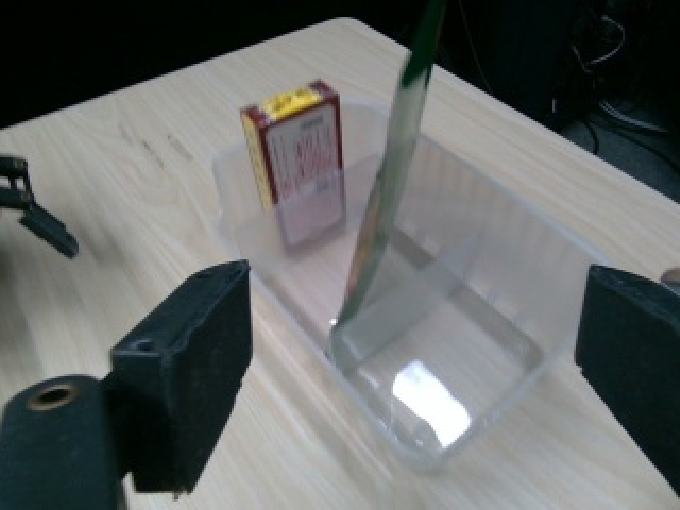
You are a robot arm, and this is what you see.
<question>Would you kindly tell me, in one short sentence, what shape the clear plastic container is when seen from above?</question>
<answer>The container is roughly rectangular with rounded corners.</answer>
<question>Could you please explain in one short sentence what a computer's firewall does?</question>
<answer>A firewall monitors network traffic and blocks connections that its rules don't allow.</answer>
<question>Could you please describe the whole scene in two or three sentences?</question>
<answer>A clear plastic container sits on a light wood-grain table, with a small dark red and yellow box and a thin, flat, upright item in it. Black gripper fingers reach in from the left and right sides of the view. The area beyond the table is dark, with some cables visible at the upper right.</answer>
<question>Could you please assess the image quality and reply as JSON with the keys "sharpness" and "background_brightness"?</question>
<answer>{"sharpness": "somewhat blurry", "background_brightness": "dark"}</answer>
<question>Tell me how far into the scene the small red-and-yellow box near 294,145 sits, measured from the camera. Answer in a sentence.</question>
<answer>The depth is 297 millimeters.</answer>
